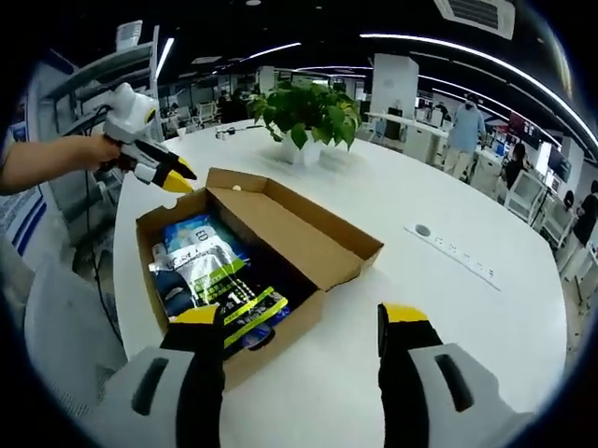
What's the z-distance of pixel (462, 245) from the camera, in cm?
35.0 centimeters.
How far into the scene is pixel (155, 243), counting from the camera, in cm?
29.3 centimeters.
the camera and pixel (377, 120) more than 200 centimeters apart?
Yep.
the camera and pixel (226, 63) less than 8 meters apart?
Yep.
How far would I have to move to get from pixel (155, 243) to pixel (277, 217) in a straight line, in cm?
23.7 centimeters.
